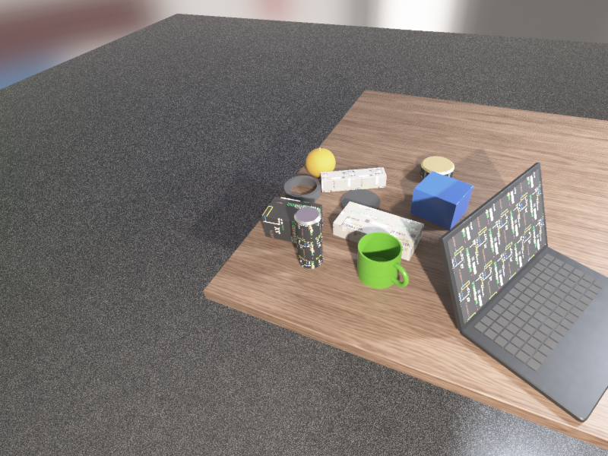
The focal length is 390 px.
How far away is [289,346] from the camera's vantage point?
1.677m

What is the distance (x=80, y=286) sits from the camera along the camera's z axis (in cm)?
199.8

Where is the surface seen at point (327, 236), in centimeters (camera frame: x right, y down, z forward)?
(5.5, 2.0, 90.5)

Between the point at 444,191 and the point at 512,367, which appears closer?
the point at 512,367

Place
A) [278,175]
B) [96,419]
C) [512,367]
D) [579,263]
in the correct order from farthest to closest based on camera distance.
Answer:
[278,175]
[96,419]
[579,263]
[512,367]

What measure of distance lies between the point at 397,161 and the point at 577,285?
1.771ft

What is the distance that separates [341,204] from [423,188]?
204 millimetres

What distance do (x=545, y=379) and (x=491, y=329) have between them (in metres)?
0.107

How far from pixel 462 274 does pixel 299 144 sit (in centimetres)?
237.7

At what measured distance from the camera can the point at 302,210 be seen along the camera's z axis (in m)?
0.770

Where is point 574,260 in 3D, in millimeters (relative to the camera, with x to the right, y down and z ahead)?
(548, 66, 794)

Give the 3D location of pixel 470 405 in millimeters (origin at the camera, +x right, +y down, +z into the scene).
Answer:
(616, 658, 1452)

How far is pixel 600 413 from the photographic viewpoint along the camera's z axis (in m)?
0.588

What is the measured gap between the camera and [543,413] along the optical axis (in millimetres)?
592

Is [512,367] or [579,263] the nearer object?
[512,367]

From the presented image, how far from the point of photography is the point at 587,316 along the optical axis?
2.287 feet

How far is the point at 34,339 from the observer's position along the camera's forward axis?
5.841 ft

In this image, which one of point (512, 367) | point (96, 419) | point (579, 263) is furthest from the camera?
point (96, 419)

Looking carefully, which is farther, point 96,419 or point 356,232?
point 96,419

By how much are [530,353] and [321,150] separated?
0.661 meters

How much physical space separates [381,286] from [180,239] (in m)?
1.670

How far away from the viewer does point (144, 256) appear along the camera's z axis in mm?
2133

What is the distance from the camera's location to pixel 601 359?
2.089 ft
